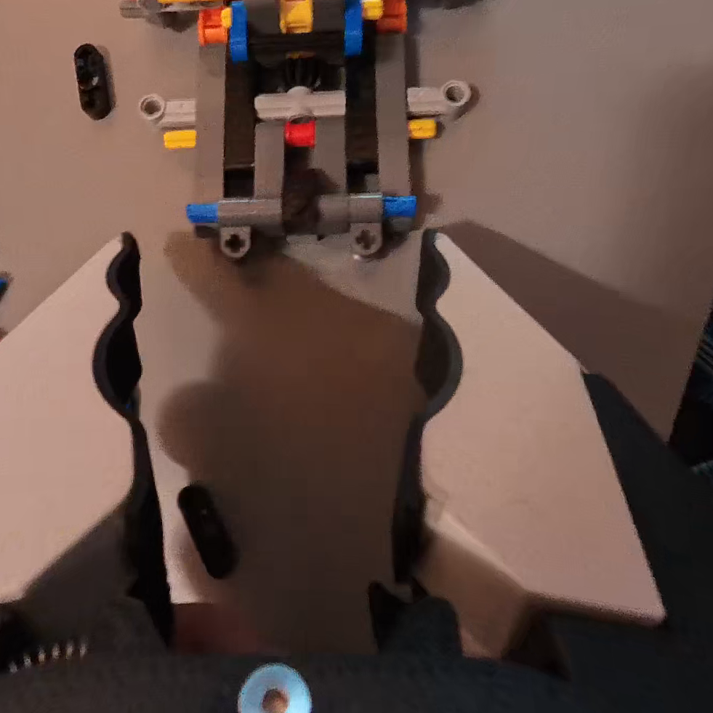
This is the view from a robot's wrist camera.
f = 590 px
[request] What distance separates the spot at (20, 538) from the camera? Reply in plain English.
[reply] About 6.4 cm from the camera.
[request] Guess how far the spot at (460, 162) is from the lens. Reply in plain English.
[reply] About 15.6 cm.
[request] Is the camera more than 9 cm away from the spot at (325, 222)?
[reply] yes
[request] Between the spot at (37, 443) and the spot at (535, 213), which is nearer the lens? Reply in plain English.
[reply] The spot at (37, 443) is closer.
